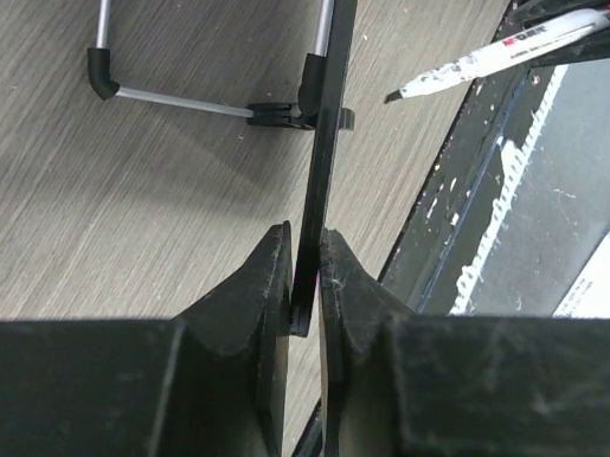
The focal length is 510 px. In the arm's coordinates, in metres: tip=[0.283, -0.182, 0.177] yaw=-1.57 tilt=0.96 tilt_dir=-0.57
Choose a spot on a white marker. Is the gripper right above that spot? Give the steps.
White marker: pixel (570, 27)
Going straight down, the gripper lands at: (120, 181)
Gap right in the picture ≈ 0.096 m
Gap up in the picture ≈ 0.066 m
Picture right, in the arm's axes = (cos(yaw), sin(yaw)) = (cos(-1.57), sin(-1.57)) = (0.001, -1.000)
Picture up, in the arm's axes = (-sin(yaw), cos(yaw)) = (1.000, 0.001)
Move = gap right * picture right + gap up * picture up = 0.096 * (0.001, -1.000) + 0.066 * (1.000, 0.001) = (0.066, -0.096) m
Target = tip + move = (0.283, -0.182) + (0.066, -0.096) = (0.349, -0.278) m
Length of the move = sqrt(0.066^2 + (-0.096)^2) = 0.116 m
Lined up (within 0.02 m)? 0.116 >= 0.02, so no
